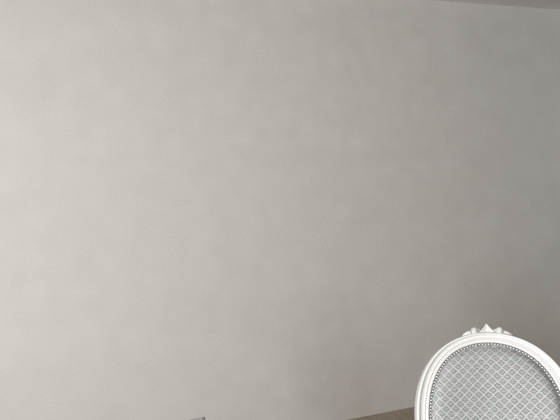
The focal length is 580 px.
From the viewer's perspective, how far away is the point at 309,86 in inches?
126

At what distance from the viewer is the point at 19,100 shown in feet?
9.01

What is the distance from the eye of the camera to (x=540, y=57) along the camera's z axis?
12.1 ft

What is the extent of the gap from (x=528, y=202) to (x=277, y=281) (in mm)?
1717

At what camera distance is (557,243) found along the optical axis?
3.69 meters

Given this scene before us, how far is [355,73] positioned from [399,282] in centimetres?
122

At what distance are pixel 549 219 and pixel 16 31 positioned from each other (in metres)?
3.22

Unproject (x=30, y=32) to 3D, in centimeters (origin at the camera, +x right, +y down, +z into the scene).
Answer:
(-118, -84, 277)

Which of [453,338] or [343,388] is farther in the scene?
[453,338]

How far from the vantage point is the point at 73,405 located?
2.78m

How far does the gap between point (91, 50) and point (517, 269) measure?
108 inches

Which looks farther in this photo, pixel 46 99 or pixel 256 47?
pixel 256 47

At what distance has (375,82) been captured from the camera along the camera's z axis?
10.9 feet

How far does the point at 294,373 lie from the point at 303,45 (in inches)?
69.9

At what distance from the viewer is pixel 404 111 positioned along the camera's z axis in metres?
3.38

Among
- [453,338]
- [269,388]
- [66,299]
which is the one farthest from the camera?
[453,338]

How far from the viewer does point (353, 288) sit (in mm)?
3238

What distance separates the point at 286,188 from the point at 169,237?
67cm

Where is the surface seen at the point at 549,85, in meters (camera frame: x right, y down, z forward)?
(1.74, -0.80, 3.71)

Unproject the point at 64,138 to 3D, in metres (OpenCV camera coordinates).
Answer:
(-1.03, -0.34, 2.80)

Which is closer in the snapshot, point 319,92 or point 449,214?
point 319,92

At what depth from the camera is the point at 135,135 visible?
2906 millimetres

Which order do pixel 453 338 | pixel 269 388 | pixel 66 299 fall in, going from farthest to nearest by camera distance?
1. pixel 453 338
2. pixel 269 388
3. pixel 66 299
